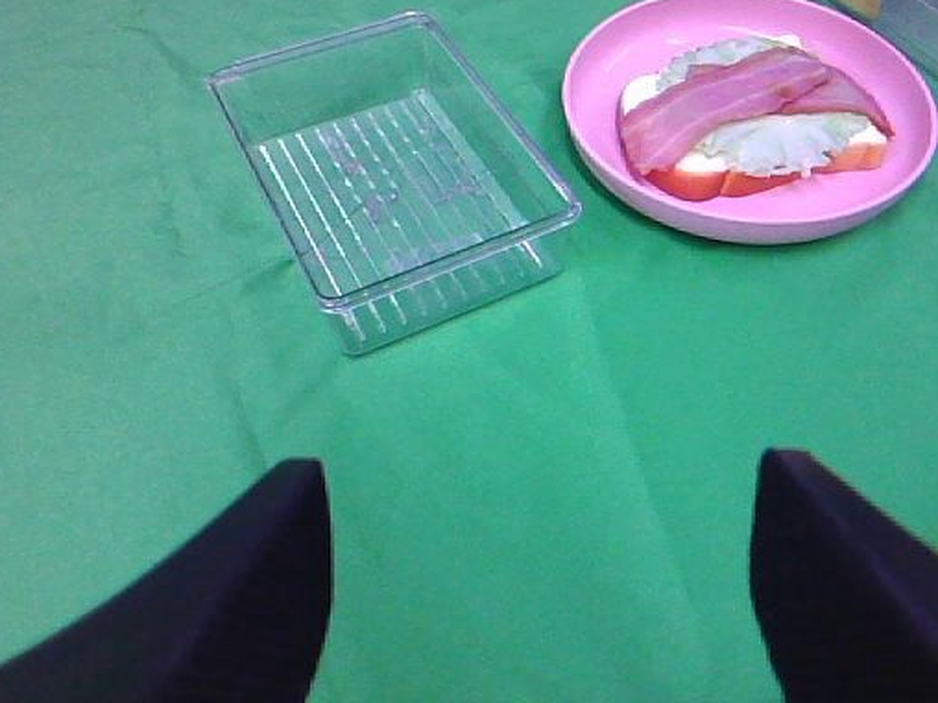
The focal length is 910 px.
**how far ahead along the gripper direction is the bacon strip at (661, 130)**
15.8 inches

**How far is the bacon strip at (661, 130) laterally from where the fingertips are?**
Right by 3.0 inches

